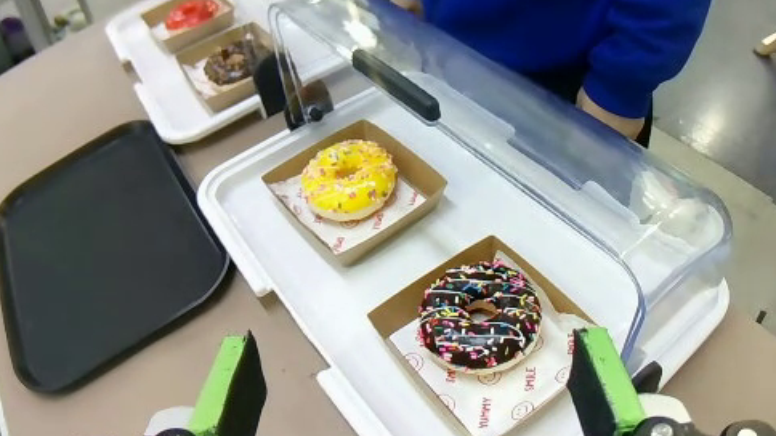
> Before I pick it up, is the yellow donut near (350, 177) wider than 22 centimeters?
no
> In the real world, how wide is the sprinkled chocolate donut near (493, 342)? Use a full sentence.
Edge to edge, the sprinkled chocolate donut near (493, 342) spans 9.1 centimeters.
> Give me the range from the camera to the black tray near (108, 252). Use a full sentence.
The camera is separated from the black tray near (108, 252) by 54.0 centimeters.
> Please tell me the depth of the yellow donut near (350, 177) as seen from the camera. Use a full sentence.
The yellow donut near (350, 177) sits 55.3 centimeters from the camera.
